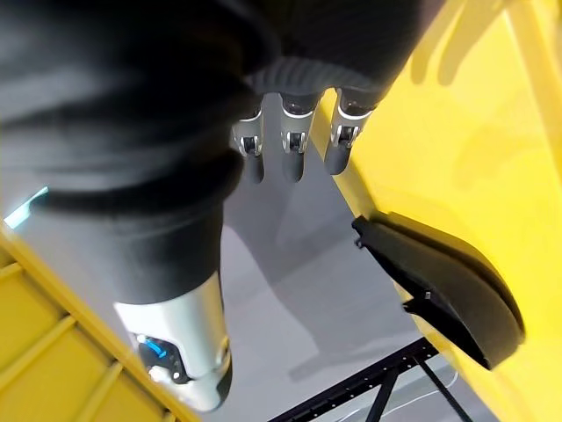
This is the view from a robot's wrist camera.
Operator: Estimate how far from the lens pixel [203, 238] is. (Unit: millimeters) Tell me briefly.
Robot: About 68 mm.
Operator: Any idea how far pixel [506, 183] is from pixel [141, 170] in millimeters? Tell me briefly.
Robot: Around 252 mm, point to point.
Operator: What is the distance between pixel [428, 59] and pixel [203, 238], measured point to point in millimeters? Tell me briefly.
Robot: Close to 229 mm.
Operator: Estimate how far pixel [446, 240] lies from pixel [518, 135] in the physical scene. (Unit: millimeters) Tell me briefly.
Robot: roughly 126 mm
